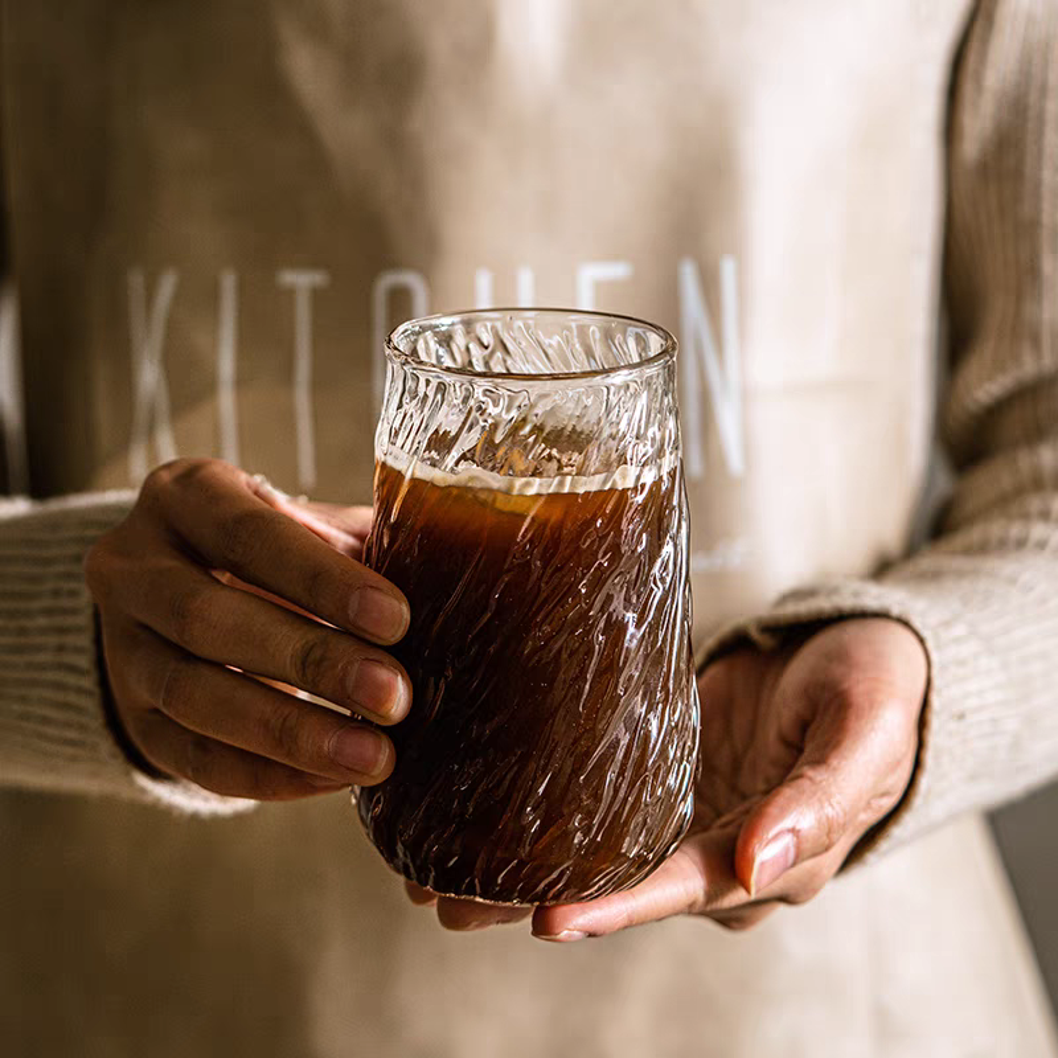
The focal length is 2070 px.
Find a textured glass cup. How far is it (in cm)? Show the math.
Position in the image: (536, 603)
Edges: (532, 310), (540, 901)
Span in pixels = √((540 − 532)² + (901 − 310)²) = 591 px
Physical span ≈ 13.1 cm
Distance = focal length × physical span / span in pixels = 2070 × 13.1 / 591 = 45.9 cm
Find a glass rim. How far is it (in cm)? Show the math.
Position in the image: (528, 377)
Edges: (385, 343), (676, 348)
Span in pixels = √((676 − 385)² + (348 − 343)²) = 291 px
Physical span ≈ 6.4 cm
Distance = focal length × physical span / span in pixels = 2070 × 6.4 / 291 = 45.5 cm
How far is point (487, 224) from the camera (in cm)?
63.5
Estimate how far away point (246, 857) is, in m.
0.66
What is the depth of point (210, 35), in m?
0.63
